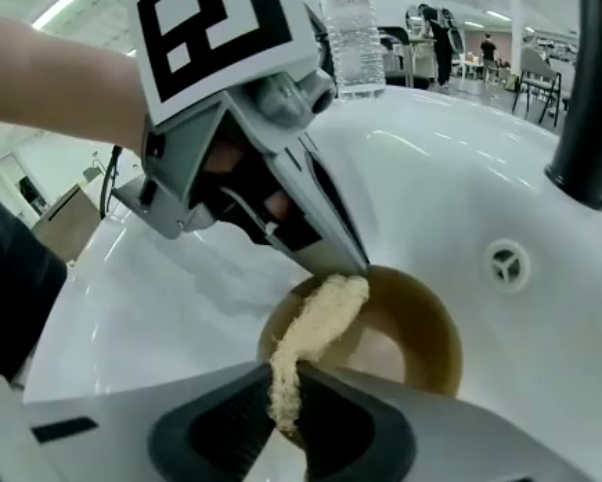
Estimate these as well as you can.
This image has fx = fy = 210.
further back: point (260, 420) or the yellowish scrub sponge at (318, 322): yellowish scrub sponge at (318, 322)
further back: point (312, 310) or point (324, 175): point (324, 175)
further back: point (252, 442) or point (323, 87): point (323, 87)
